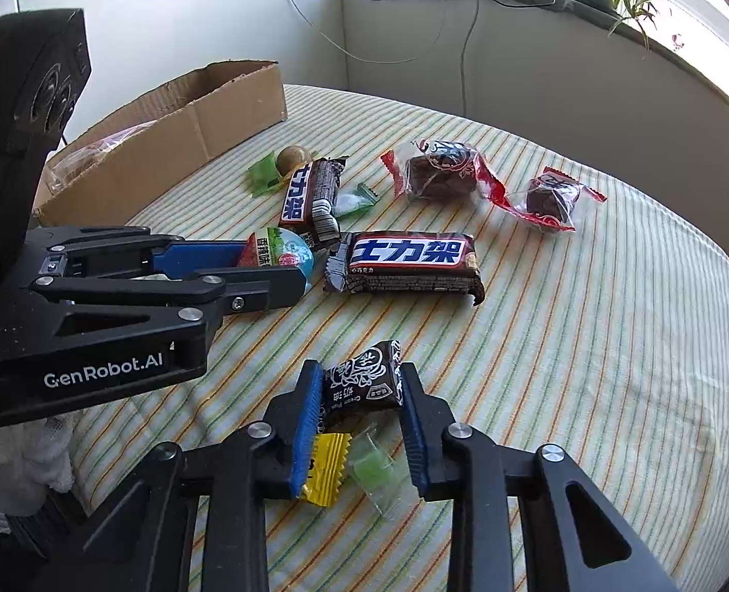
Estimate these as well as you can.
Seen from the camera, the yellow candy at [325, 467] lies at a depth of 3.8 inches.
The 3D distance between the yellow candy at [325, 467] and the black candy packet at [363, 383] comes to 1.3 inches.
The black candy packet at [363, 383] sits 4.0 inches from the camera.
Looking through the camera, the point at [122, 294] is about 2.8 inches away.
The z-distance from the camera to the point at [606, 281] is 5.9 inches.
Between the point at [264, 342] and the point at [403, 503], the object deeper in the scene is the point at [264, 342].
